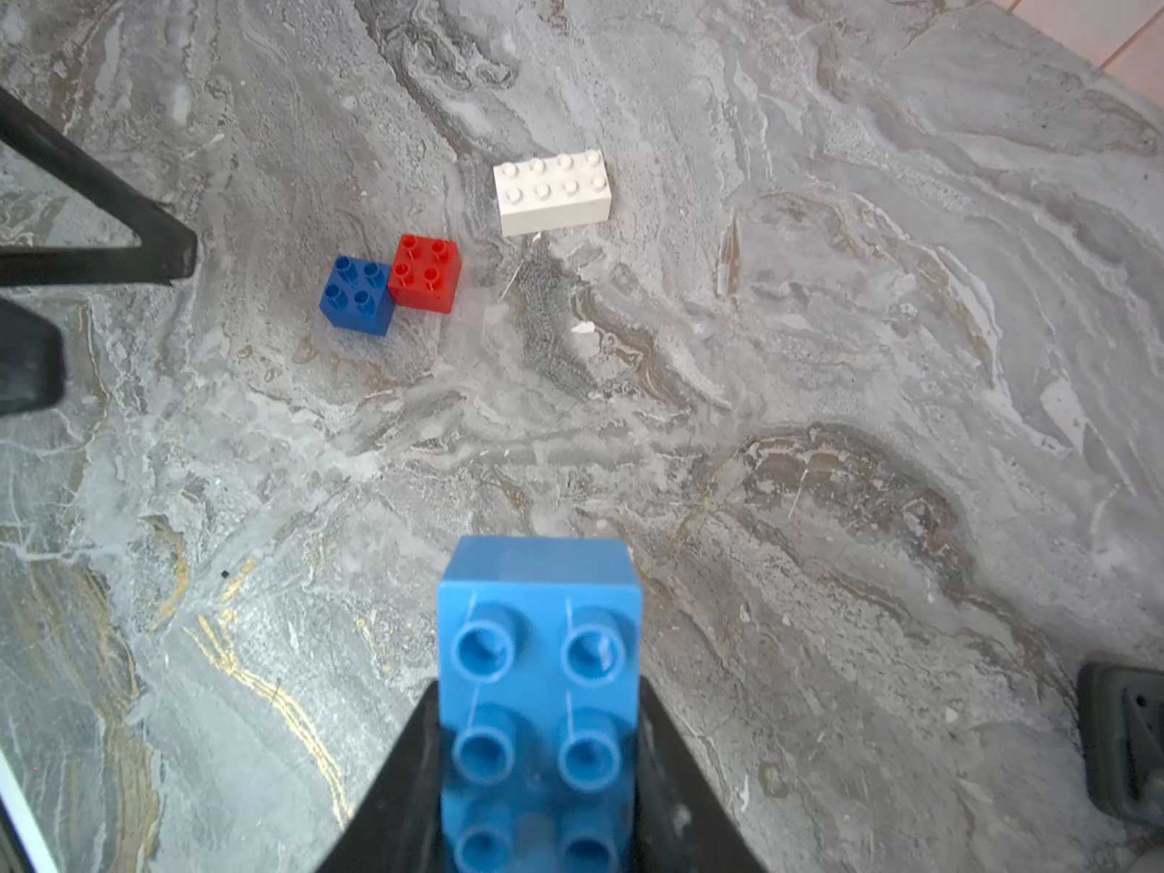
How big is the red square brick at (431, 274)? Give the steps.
Physical size ≈ 3.5 cm
Edge pixels: (392, 268), (458, 279)
Apparent size = √((458 − 392)² + (279 − 268)²) = 67 px
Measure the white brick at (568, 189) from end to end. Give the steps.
Physical size ≈ 6.3 cm
Edge pixels: (497, 201), (608, 183)
Apparent size = √((608 − 497)² + (201 − 183)²) = 112 px
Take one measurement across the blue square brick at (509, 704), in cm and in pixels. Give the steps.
Physical size ≈ 3.2 cm
Edge pixels: (439, 704), (638, 704)
Apparent size = 638 − 439 = 199 px
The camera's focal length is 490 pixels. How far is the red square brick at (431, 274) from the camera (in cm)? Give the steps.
Depth = focal length × physical size / apparent size = 490 × 3.5 / 67 = 25.6 cm
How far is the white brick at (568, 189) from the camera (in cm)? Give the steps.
Depth = focal length × physical size / apparent size = 490 × 6.3 / 112 = 27.6 cm
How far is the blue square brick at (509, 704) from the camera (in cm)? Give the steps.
Depth = focal length × physical size / apparent size = 490 × 3.2 / 199 = 7.9 cm
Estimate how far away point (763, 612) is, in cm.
23.3
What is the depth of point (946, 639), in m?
0.23
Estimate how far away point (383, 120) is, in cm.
32.1
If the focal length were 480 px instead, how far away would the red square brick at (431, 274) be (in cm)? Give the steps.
Depth = focal length × physical size / apparent size = 480 × 3.5 / 67 = 25.1 cm
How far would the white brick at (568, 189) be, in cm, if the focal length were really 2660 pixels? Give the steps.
Depth = focal length × physical size / apparent size = 2660 × 6.3 / 112 = 149.6 cm
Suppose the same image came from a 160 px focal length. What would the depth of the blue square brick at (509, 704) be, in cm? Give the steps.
Depth = focal length × physical size / apparent size = 160 × 3.2 / 199 = 2.6 cm
